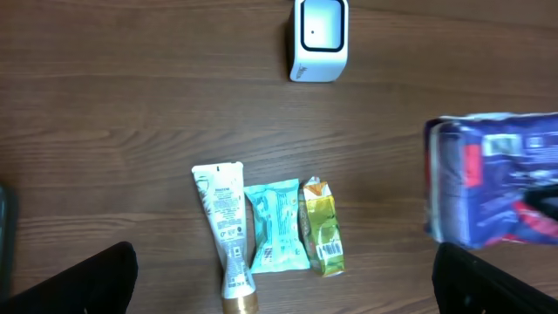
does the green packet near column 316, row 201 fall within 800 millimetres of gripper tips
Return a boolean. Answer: True
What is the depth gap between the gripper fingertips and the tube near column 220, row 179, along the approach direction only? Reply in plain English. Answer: Close to 288 millimetres.
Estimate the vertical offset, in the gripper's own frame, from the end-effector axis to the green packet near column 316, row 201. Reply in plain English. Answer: Move the gripper 172 millimetres down.
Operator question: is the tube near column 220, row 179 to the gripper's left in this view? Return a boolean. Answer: True
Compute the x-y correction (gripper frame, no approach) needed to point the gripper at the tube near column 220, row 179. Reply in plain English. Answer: It's 88 millimetres left and 139 millimetres down in the gripper's frame.
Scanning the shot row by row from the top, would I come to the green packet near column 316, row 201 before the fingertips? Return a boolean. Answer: True.
